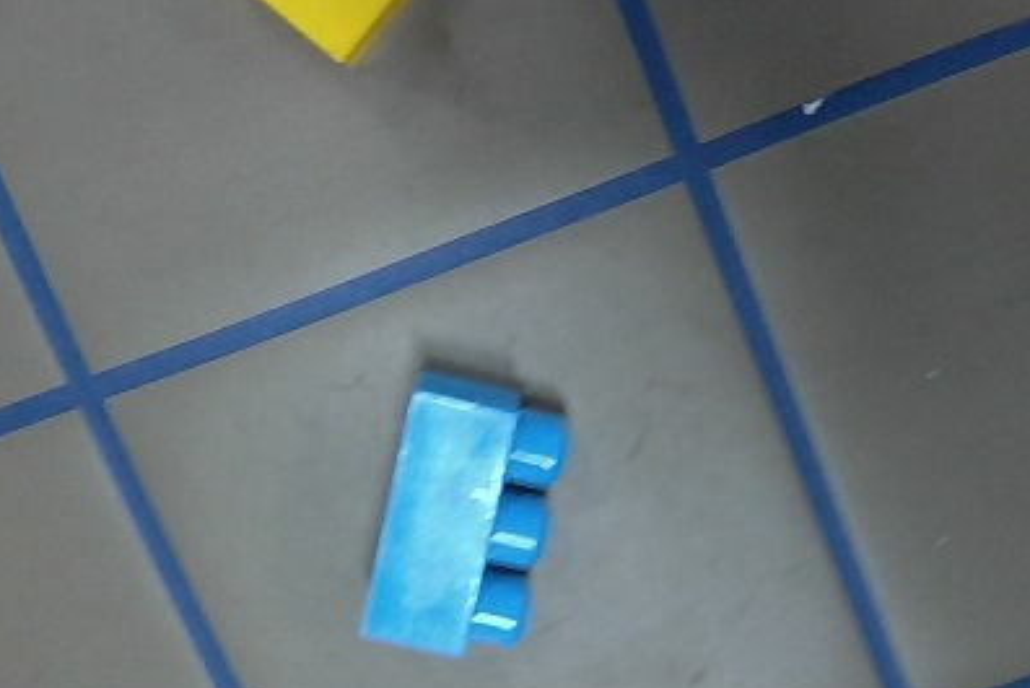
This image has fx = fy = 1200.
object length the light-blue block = 10 centimetres
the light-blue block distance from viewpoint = 42 centimetres
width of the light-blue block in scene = 6 centimetres
